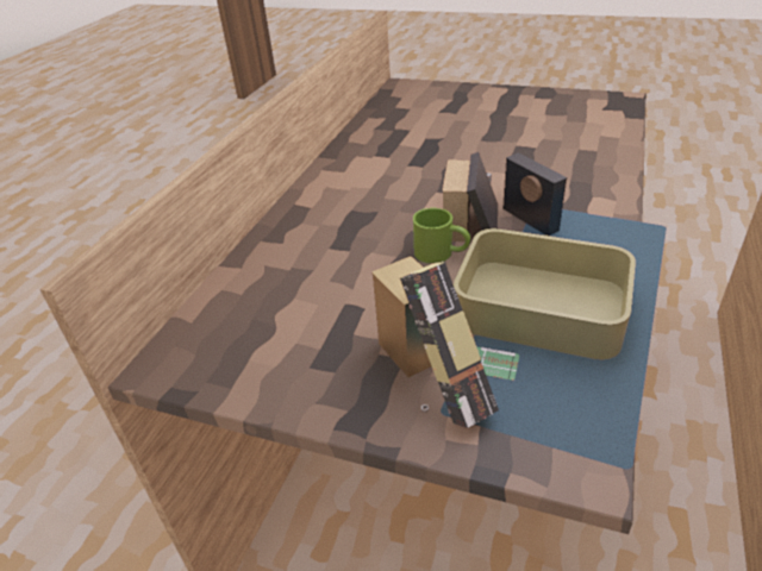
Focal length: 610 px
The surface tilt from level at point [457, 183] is 0°.
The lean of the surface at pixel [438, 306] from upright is 36°.
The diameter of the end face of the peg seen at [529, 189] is 5 centimetres.
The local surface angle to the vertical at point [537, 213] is 0°.
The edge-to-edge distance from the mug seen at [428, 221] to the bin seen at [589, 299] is 2 centimetres.
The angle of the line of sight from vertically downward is 52°.
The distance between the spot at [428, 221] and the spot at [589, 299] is 32 centimetres.
